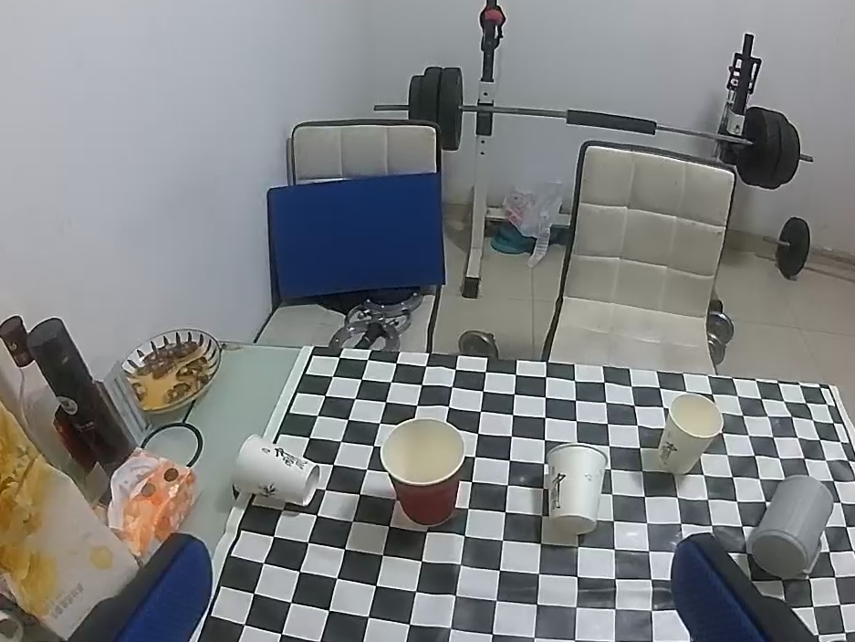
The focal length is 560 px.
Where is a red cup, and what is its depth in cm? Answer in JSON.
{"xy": [423, 471], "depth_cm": 59.7}
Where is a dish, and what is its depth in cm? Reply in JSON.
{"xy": [171, 371], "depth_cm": 82.2}
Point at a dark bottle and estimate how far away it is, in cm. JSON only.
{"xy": [75, 394], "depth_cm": 55.6}
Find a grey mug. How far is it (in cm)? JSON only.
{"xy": [791, 526], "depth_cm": 53.4}
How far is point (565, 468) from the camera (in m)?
0.633
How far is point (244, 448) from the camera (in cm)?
63.9
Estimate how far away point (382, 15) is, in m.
1.920
